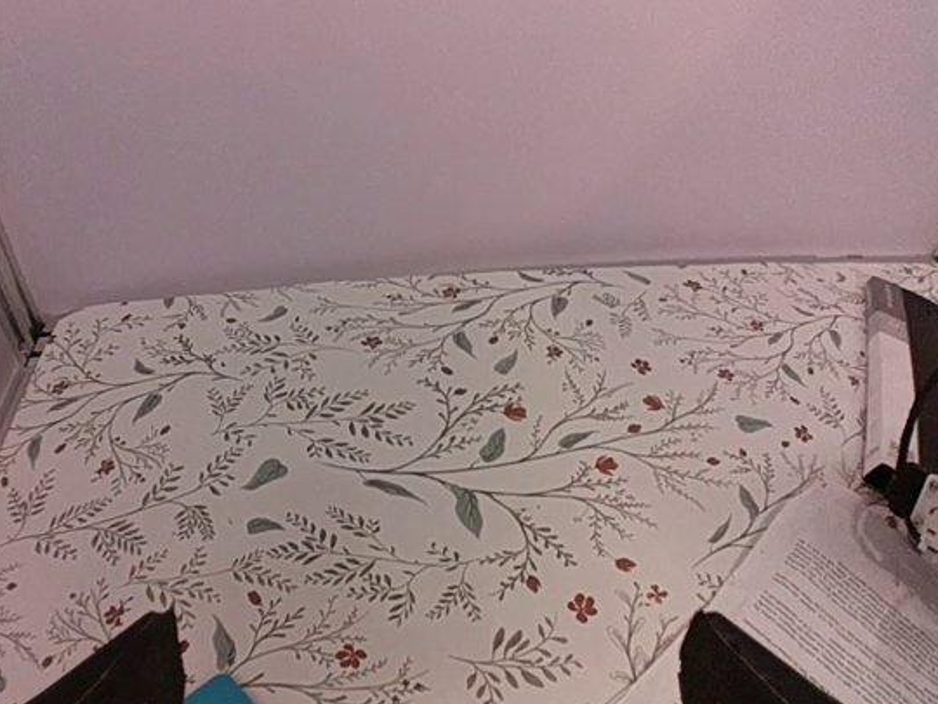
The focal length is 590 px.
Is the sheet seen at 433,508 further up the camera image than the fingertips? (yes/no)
yes
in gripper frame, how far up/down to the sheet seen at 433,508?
down by 14.8cm
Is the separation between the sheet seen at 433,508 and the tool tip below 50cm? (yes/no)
yes
